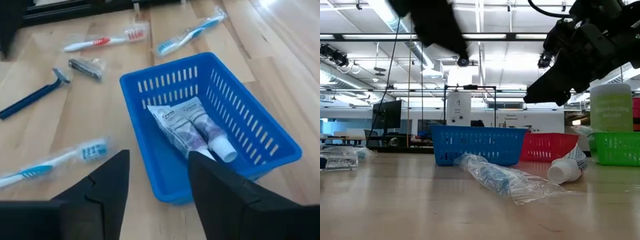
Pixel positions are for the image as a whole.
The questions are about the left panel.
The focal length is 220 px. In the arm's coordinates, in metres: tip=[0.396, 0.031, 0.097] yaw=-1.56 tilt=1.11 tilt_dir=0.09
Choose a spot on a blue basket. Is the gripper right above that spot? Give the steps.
Blue basket: pixel (264, 136)
Spot straight below the gripper: (170, 199)
Offset right in the image ≈ 0.087 m
Offset up in the image ≈ 0.057 m
Image right, in the arm's axes = (cos(yaw), sin(yaw)) = (cos(-1.56), sin(-1.56)) = (0.011, -1.000)
Image up, in the arm's axes = (-sin(yaw), cos(yaw)) = (1.000, 0.011)
Move = offset right × image right + offset up × image up = 0.087 × (0.011, -1.000) + 0.057 × (1.000, 0.011) = (0.058, -0.086) m
Goal = tip + move = (0.396, 0.031) + (0.058, -0.086) = (0.454, -0.055) m
Distance to move = √(0.058² + (-0.086)²) = 0.104 m
Lined up (within 0.02 m)? 0.104 ≥ 0.02, so no
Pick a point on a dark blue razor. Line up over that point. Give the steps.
Dark blue razor: pixel (33, 99)
Spot straight below the gripper: (170, 199)
Offset right in the image ≈ -0.196 m
Offset up in the image ≈ 0.188 m
Image right, in the arm's axes = (cos(yaw), sin(yaw)) = (cos(-1.56), sin(-1.56)) = (0.011, -1.000)
Image up, in the arm's axes = (-sin(yaw), cos(yaw)) = (1.000, 0.011)
Move = offset right × image right + offset up × image up = -0.196 × (0.011, -1.000) + 0.188 × (1.000, 0.011) = (0.186, 0.198) m
Goal = tip + move = (0.396, 0.031) + (0.186, 0.198) = (0.582, 0.229) m
Distance to move = √(0.186² + 0.198²) = 0.272 m
Lined up before the move (within 0.02 m)? 0.272 ≥ 0.02, so no
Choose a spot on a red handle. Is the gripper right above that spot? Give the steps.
Red handle: pixel (106, 40)
Spot straight below the gripper: (170, 199)
Offset right in the image ≈ -0.095 m
Offset up in the image ≈ 0.328 m
Image right, in the arm's axes = (cos(yaw), sin(yaw)) = (cos(-1.56), sin(-1.56)) = (0.011, -1.000)
Image up, in the arm's axes = (-sin(yaw), cos(yaw)) = (1.000, 0.011)
Move = offset right × image right + offset up × image up = -0.095 × (0.011, -1.000) + 0.328 × (1.000, 0.011) = (0.327, 0.099) m
Goal = tip + move = (0.396, 0.031) + (0.327, 0.099) = (0.723, 0.130) m
Distance to move = √(0.327² + 0.099²) = 0.342 m
Lined up (within 0.02 m)? 0.342 ≥ 0.02, so no
